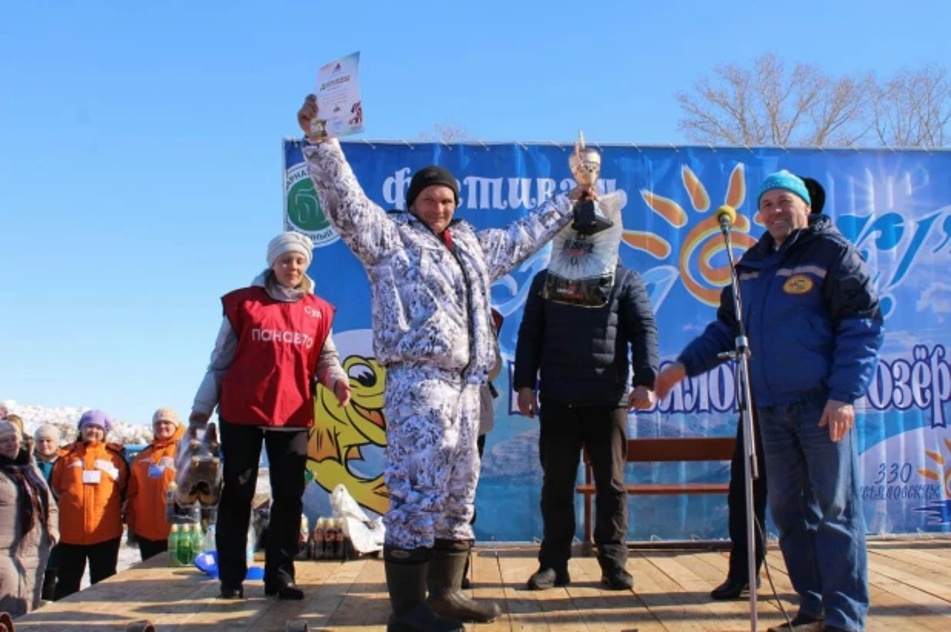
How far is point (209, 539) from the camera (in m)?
5.453
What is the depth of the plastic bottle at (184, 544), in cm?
505.9
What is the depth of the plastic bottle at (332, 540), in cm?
530.5
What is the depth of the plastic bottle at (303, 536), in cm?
542.2
